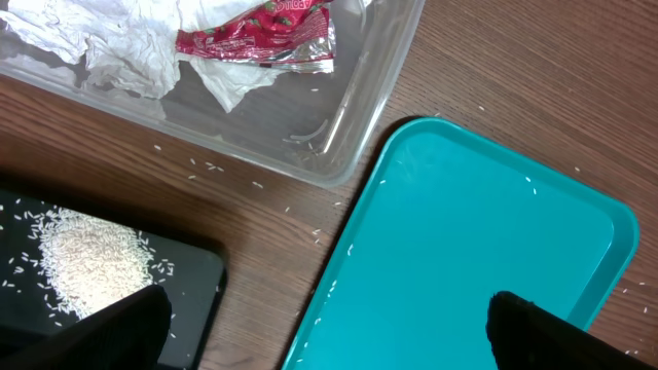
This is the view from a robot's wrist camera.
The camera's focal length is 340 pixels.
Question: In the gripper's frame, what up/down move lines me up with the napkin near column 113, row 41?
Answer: up by 5.9 cm

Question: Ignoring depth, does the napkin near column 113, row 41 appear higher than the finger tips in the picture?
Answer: yes

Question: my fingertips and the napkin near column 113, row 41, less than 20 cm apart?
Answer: no

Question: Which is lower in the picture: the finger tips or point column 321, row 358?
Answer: point column 321, row 358

